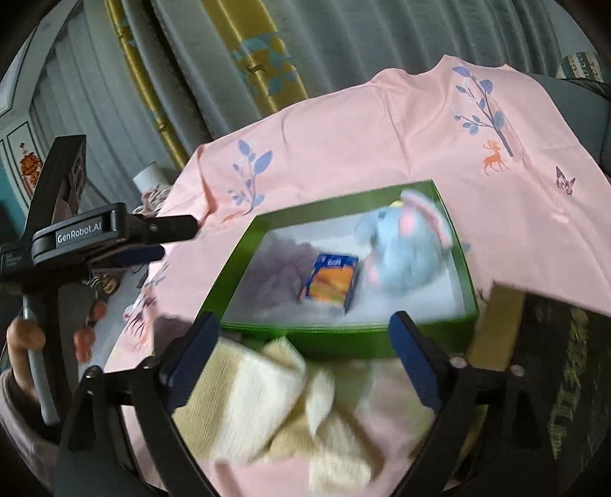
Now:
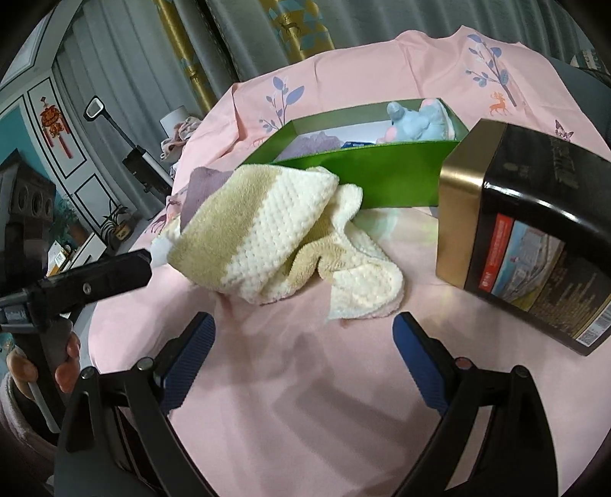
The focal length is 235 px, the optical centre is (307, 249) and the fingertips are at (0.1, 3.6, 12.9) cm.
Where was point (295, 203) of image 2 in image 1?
[264, 399]
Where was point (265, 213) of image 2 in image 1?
[235, 405]
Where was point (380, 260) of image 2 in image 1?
[352, 456]
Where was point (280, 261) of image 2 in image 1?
[259, 446]
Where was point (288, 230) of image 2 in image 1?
[261, 426]
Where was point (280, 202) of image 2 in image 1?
[249, 396]
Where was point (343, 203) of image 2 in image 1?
[314, 396]
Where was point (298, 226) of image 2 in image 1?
[270, 422]
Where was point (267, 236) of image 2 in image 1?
[242, 429]
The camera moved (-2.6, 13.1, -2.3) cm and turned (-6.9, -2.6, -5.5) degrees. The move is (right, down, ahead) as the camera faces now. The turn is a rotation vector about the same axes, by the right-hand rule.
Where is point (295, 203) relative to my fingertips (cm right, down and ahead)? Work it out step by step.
Match in image 1: (264, 399)
Lens distortion: too large to triangulate
Depth by eye ≈ 18.8 cm
Right of the camera = (x − centre x) × depth ÷ focal length = (295 − 307) × 18.8 ÷ 235 = -1.0 cm
Down from the camera = (y − centre y) × depth ÷ focal length = (203 − 249) × 18.8 ÷ 235 = -3.7 cm
From the fingertips = (right, down, depth) − fingertips = (-1.0, -3.7, 18.8) − (0.1, 3.6, 12.9) = (-1.1, -7.3, 5.9) cm
Is that point where the fingertips would close? no
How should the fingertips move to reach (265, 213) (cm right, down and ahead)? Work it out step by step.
Match in image 1: (235, 405)
Lens distortion: too large to triangulate
Depth by eye ≈ 19.0 cm
Right of the camera = (x − centre x) × depth ÷ focal length = (265 − 307) × 19.0 ÷ 235 = -3.4 cm
Down from the camera = (y − centre y) × depth ÷ focal length = (213 − 249) × 19.0 ÷ 235 = -2.9 cm
From the fingertips = (right, down, depth) − fingertips = (-3.4, -2.9, 19.0) − (0.1, 3.6, 12.9) = (-3.5, -6.5, 6.1) cm
Is that point where the fingertips would close? no
